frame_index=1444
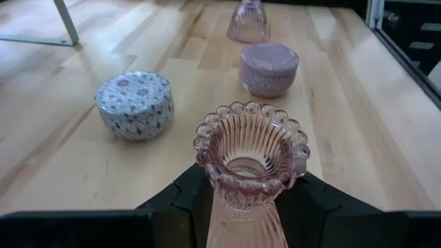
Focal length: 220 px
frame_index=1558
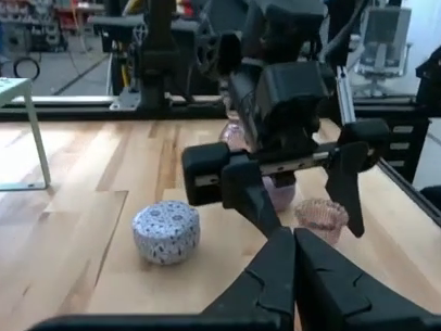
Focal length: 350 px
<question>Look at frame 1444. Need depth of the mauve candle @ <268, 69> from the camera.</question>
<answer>I'd estimate 23.4 cm.</answer>
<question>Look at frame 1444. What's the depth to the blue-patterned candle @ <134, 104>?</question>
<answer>About 18.0 cm.</answer>
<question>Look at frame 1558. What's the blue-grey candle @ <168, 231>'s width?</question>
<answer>Something like 6.1 cm.</answer>
